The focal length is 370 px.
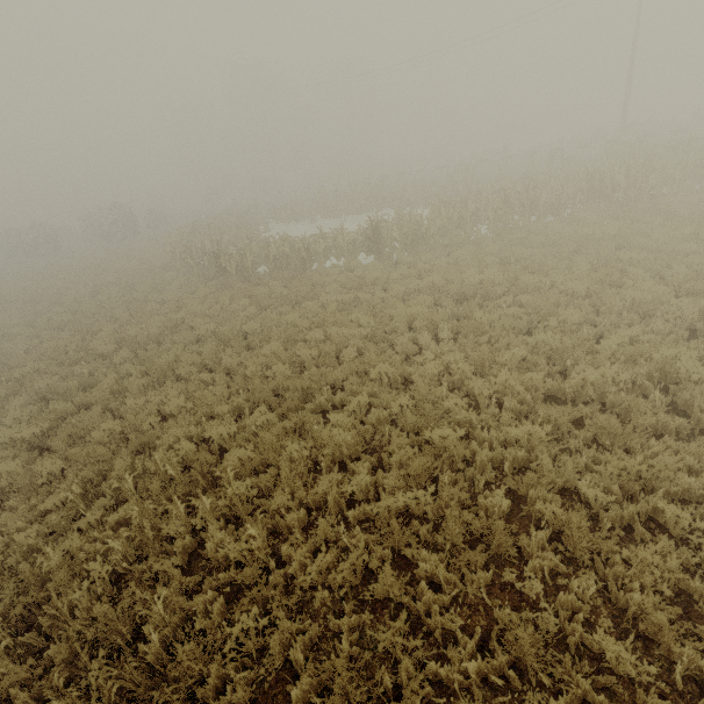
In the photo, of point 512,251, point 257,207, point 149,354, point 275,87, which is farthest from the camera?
point 275,87

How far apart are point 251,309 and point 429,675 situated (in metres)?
11.4

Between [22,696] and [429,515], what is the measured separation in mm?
5193

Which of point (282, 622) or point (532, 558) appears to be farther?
point (532, 558)

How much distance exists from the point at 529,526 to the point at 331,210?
2774 cm

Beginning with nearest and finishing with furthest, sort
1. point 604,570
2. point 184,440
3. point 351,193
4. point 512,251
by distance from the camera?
point 604,570 → point 184,440 → point 512,251 → point 351,193

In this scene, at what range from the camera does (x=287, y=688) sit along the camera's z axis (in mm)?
3770

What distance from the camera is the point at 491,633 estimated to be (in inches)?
155

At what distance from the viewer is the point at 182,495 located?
650cm

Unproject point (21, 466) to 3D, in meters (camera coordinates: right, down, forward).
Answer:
(-6.80, 2.36, 7.54)

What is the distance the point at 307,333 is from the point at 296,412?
4189 mm

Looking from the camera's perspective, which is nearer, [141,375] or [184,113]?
[141,375]

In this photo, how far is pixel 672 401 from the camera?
6.62 m

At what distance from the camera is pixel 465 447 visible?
20.2 ft

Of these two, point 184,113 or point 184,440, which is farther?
point 184,113

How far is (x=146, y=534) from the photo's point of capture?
550 centimetres

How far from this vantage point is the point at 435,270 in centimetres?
1360

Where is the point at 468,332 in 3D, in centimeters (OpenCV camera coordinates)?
(282, -46, 903)

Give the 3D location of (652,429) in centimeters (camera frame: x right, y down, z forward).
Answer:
(485, 125, 604)

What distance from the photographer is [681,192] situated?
53.6 feet
